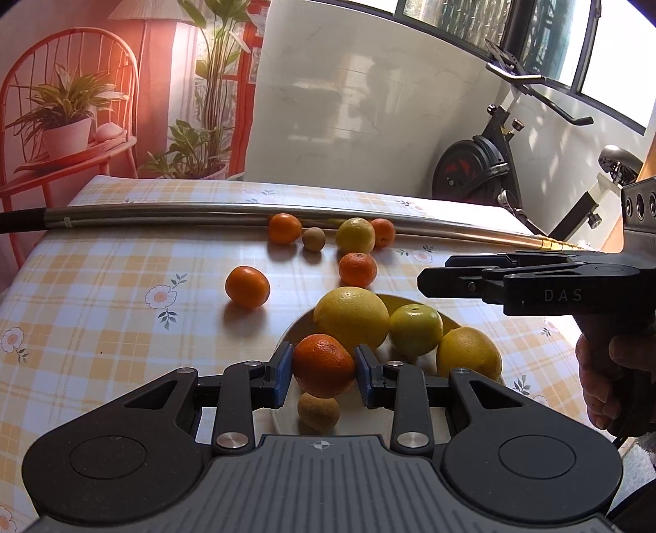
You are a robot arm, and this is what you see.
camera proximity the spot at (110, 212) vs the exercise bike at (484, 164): the spot at (110, 212)
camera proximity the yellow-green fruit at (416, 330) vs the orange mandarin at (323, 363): the orange mandarin
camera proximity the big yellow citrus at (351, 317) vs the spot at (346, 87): the big yellow citrus at (351, 317)
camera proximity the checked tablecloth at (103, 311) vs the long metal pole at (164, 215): the checked tablecloth
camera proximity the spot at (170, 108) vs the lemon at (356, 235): the lemon at (356, 235)
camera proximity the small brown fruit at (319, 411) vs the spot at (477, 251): the small brown fruit at (319, 411)
